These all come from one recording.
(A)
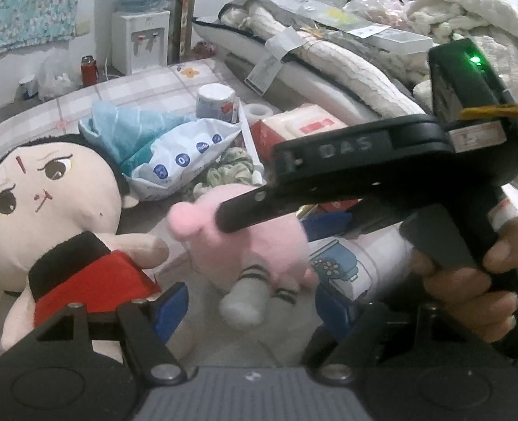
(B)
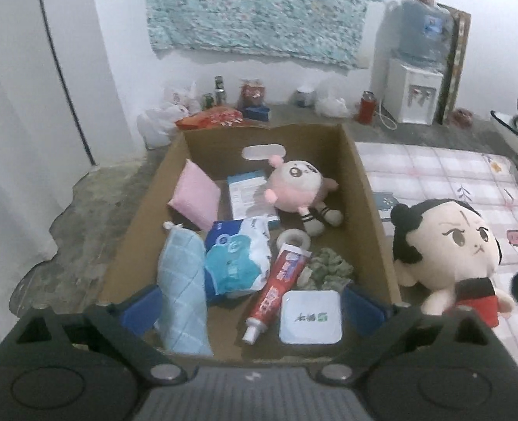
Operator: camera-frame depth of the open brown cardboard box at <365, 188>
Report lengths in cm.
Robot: about 33.0 centimetres
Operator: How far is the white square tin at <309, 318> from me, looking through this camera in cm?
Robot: about 27.3 centimetres
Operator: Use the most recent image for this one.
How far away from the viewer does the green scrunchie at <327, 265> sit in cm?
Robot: about 35.8 centimetres
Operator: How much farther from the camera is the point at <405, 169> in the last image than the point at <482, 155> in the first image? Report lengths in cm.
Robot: 41.8 centimetres
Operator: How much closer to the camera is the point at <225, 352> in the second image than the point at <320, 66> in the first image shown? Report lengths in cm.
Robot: 9.6 centimetres
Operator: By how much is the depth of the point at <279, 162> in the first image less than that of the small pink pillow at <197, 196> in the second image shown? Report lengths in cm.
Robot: 32.3 centimetres
